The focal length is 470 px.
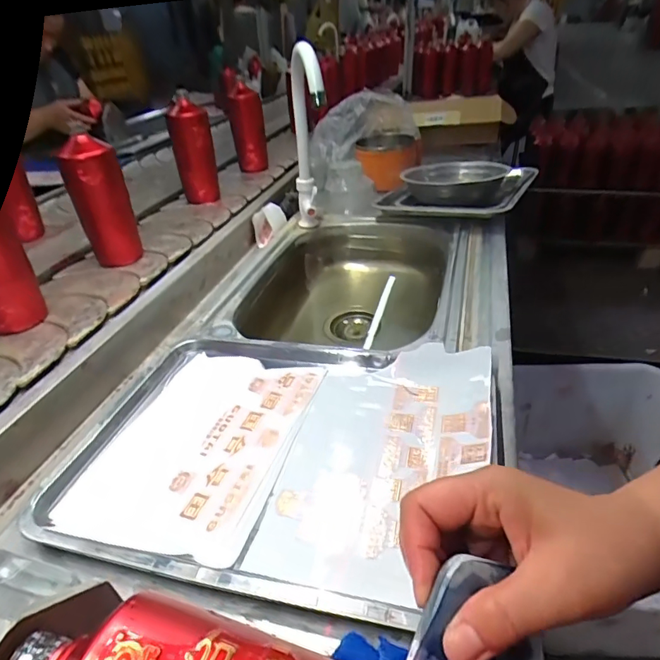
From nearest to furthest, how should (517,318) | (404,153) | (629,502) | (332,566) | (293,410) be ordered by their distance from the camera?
1. (629,502)
2. (332,566)
3. (293,410)
4. (404,153)
5. (517,318)

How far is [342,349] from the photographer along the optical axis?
0.537 metres

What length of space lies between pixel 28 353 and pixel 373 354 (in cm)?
41.9

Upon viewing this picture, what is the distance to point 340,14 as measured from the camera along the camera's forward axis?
2430mm

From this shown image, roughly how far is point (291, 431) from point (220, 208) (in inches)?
24.12

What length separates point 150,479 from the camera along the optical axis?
42.6cm

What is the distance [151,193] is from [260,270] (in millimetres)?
444

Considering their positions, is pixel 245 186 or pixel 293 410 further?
pixel 245 186

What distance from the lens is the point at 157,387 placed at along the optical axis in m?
0.531

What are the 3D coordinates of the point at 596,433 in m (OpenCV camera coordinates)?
(0.679, 0.264, 1.192)

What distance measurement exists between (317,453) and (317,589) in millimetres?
130

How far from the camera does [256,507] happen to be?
39.1 centimetres

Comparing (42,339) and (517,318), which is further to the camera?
(517,318)

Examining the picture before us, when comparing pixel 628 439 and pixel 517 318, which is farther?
pixel 517 318

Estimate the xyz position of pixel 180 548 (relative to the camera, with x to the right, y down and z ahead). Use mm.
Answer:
(-116, 170, 364)

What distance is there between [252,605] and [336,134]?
0.879 metres

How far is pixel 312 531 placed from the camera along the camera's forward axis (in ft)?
1.212

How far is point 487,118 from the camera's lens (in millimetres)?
1174

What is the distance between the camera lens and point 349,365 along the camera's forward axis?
20.75 inches

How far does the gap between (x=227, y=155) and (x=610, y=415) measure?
1.165 meters

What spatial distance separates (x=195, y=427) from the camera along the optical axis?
479mm

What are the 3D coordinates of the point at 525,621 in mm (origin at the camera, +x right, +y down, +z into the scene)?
(80, 119, 191)

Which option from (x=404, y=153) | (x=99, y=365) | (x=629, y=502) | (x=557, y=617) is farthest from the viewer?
(x=404, y=153)
